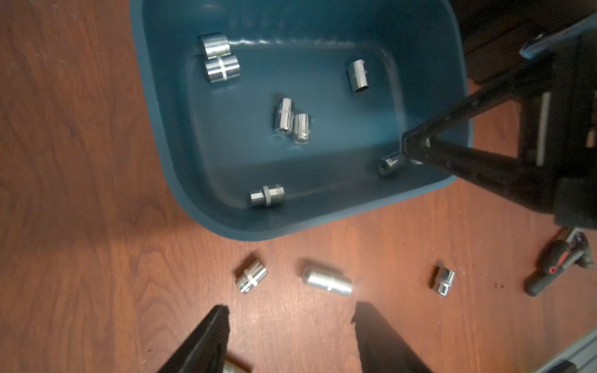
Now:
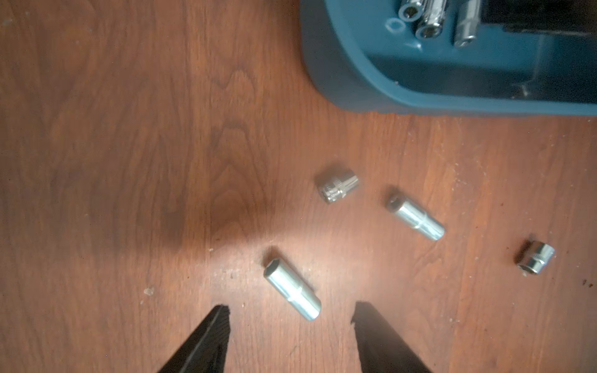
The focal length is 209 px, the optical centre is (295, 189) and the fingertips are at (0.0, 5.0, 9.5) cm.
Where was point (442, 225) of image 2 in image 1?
[352, 281]
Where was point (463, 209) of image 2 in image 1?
[371, 258]
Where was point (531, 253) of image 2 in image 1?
[439, 279]
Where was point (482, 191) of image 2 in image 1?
[384, 239]
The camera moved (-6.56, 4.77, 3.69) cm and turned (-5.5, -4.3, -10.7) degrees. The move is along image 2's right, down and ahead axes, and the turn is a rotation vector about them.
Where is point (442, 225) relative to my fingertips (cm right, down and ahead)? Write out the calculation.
Same point in image 1: (352, 281)
Lens distortion: small
Corrected for the turn = (352, 281) rotated by (5.5, 4.3, 10.7) degrees = (350, 270)
Parallax in x = 350 − 442 = -92 px
Pixels from centre = 350 − 295 = 55 px
Depth = (focal length × move right − pixels from centre × move ahead) / parallax = (209 × (-6.56) − 55 × 3.69) / (-92) = (-1371.04 − 202.95) / (-92) = -1573.99 / (-92) = 17.1 cm
Right of the camera ≈ 12.1 cm
Down from the camera ≈ 2.8 cm
Offset = (right, down, depth) − fingertips = (12.1, 2.8, 17.1) − (0.0, 5.0, 9.5) = (12.1, -2.2, 7.6) cm
Would the fingertips close on that exact spot? no
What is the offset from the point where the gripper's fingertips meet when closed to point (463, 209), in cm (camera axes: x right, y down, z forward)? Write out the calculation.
Same point in image 1: (371, 258)
Lens distortion: small
Corrected for the turn = (371, 258) rotated by (5.5, 4.3, 10.7) degrees = (374, 252)
Parallax in x = 374 − 463 = -89 px
Pixels from centre = 374 − 295 = 79 px
Depth = (focal length × move right − pixels from centre × move ahead) / parallax = (209 × (-6.56) − 79 × 3.69) / (-89) = (-1371.04 − 291.51) / (-89) = -1662.55 / (-89) = 18.7 cm
Right of the camera = (x − centre x) × depth / focal length = (463 − 295) × 18.7 / 209 = 15.0 cm
Down from the camera = (y − centre y) × depth / focal length = (209 − 189) × 18.7 / 209 = 1.8 cm
Offset = (right, down, depth) − fingertips = (15.0, 1.8, 18.7) − (0.0, 5.0, 9.5) = (15.0, -3.2, 9.2) cm
Would the fingertips close on that exact spot? no
